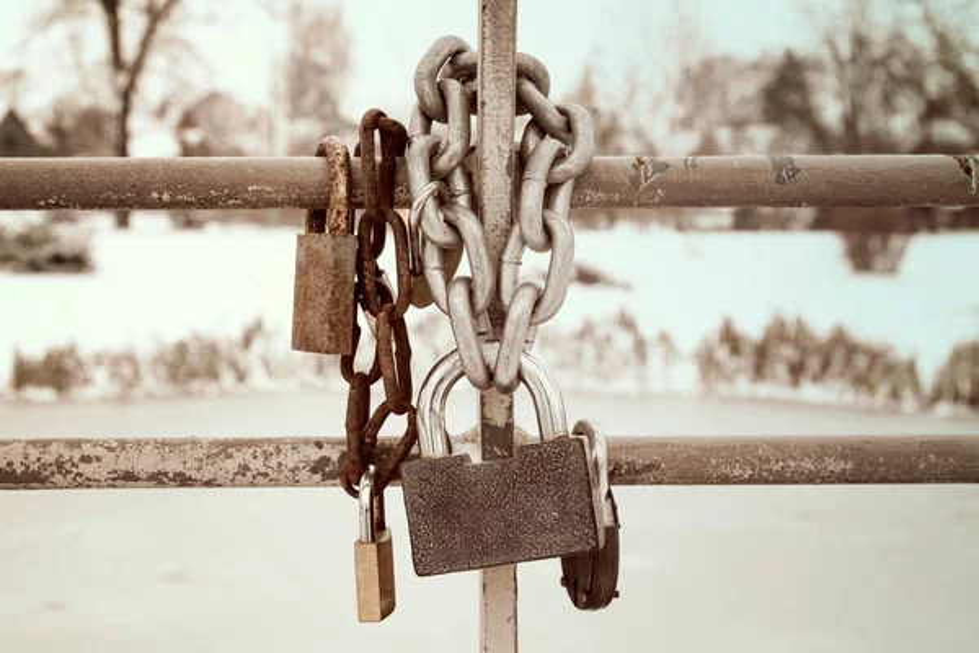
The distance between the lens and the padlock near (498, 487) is 23.2in.
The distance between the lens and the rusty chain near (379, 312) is 24.1in.
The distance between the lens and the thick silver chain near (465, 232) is 23.3in.
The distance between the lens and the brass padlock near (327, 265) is 24.5in.
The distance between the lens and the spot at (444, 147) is 23.9in.
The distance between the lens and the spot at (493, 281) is 23.2in.
